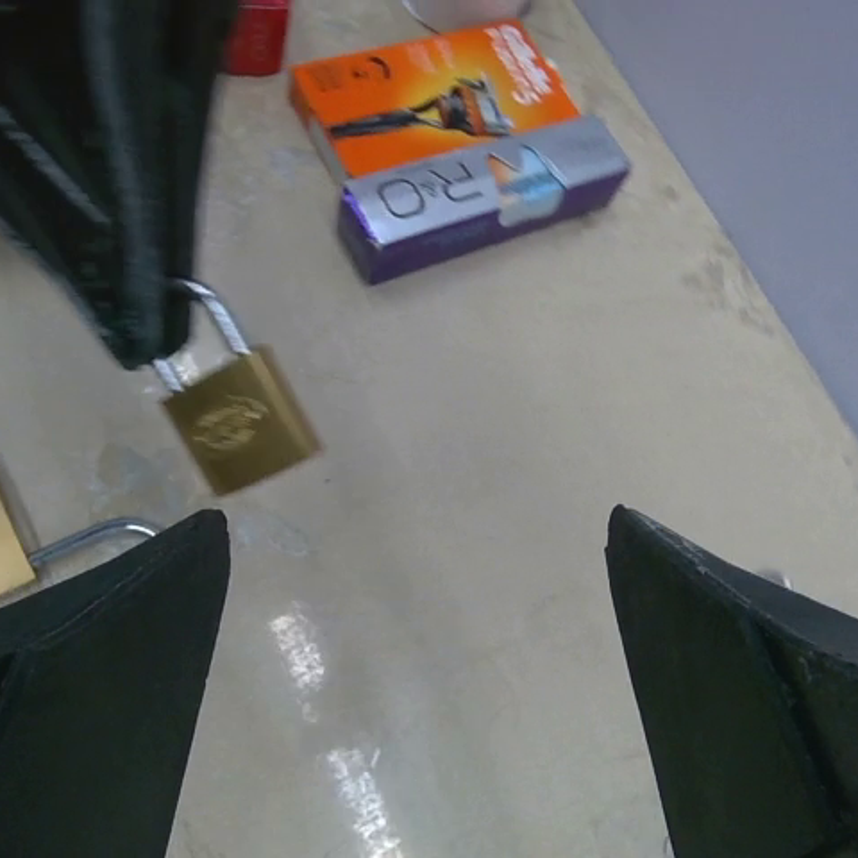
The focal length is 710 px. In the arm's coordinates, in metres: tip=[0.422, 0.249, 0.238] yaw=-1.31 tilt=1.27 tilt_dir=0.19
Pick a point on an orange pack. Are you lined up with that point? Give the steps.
Orange pack: pixel (379, 108)
Spot straight below the gripper: (321, 640)
Error right in the picture ≈ 0.016 m
Error up in the picture ≈ 0.320 m
Picture right, in the arm's axes = (cos(yaw), sin(yaw)) = (cos(-1.31), sin(-1.31)) = (0.258, -0.966)
Picture up, in the arm's axes = (-sin(yaw), cos(yaw)) = (0.966, 0.258)
Move = error right × picture right + error up × picture up = 0.016 × (0.258, -0.966) + 0.320 × (0.966, 0.258) = (0.313, 0.067) m
Target = tip + move = (0.422, 0.249) + (0.313, 0.067) = (0.735, 0.316) m
Length of the move = √(0.313² + 0.067²) = 0.320 m
Lined up (within 0.02 m)? 0.320 ≥ 0.02, so no
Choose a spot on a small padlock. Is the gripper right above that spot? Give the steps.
Small padlock: pixel (243, 428)
Spot straight below the gripper: (321, 640)
Error right in the picture ≈ -0.039 m
Error up in the picture ≈ 0.030 m
Picture right, in the arm's axes = (cos(yaw), sin(yaw)) = (cos(-1.31), sin(-1.31)) = (0.258, -0.966)
Picture up, in the arm's axes = (-sin(yaw), cos(yaw)) = (0.966, 0.258)
Move = error right × picture right + error up × picture up = -0.039 × (0.258, -0.966) + 0.030 × (0.966, 0.258) = (0.019, 0.045) m
Target = tip + move = (0.422, 0.249) + (0.019, 0.045) = (0.441, 0.294) m
Length of the move = √(0.019² + 0.045²) = 0.049 m
Lined up (within 0.02 m)? 0.049 ≥ 0.02, so no
